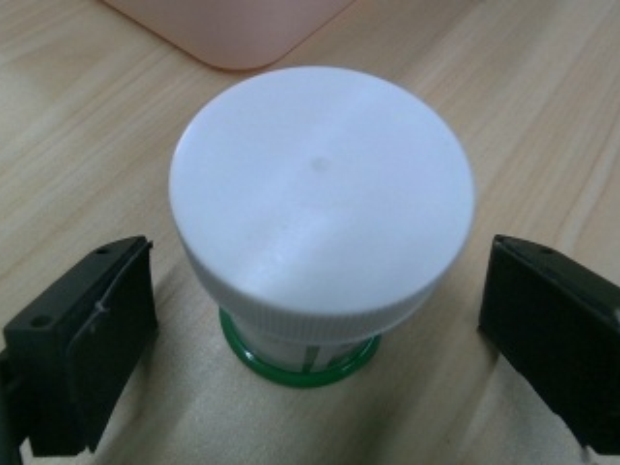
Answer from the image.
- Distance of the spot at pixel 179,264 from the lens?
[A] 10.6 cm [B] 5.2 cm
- [A]
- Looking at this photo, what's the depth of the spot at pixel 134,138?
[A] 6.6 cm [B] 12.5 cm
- [B]
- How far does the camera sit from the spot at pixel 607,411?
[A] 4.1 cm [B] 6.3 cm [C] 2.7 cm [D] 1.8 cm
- [B]
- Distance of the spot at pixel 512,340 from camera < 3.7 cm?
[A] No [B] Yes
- [A]
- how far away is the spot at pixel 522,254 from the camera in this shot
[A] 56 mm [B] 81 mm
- [B]
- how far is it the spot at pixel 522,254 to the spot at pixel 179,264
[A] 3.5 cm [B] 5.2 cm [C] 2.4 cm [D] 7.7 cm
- [D]
